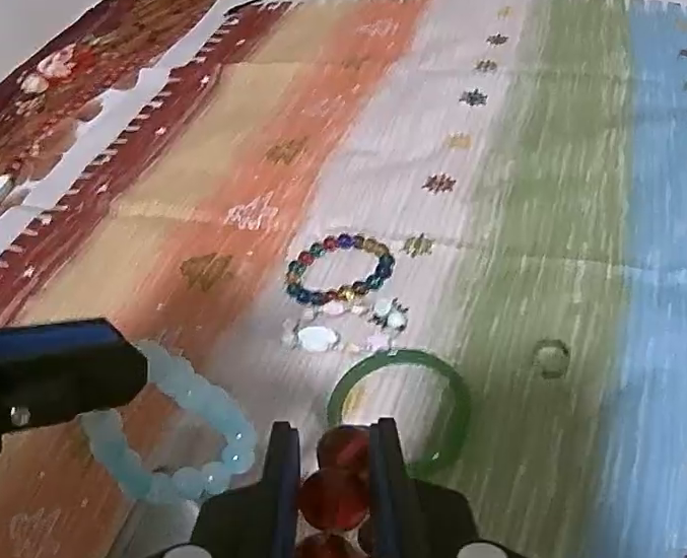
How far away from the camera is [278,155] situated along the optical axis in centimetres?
50.0

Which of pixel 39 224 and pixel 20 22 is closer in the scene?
pixel 39 224

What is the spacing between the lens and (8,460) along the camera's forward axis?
0.328m

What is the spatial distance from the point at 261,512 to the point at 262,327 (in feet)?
0.939

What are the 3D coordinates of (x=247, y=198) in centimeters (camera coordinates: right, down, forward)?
(-7.3, -6.2, 47.0)

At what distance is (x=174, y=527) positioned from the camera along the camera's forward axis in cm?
28.6

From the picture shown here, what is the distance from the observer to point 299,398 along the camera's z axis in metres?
0.333

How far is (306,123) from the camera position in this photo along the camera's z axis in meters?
0.525

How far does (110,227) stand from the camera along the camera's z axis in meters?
0.485

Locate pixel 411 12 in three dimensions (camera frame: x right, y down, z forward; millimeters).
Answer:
(75, -293, 640)

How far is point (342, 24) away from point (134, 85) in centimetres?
24.9

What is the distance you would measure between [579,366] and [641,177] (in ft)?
0.552

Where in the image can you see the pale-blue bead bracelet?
[175,436]

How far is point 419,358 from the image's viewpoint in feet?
1.100

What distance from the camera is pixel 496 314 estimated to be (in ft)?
1.133

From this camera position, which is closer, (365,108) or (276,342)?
(276,342)

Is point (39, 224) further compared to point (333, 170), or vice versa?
point (39, 224)

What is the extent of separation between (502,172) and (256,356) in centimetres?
21.5
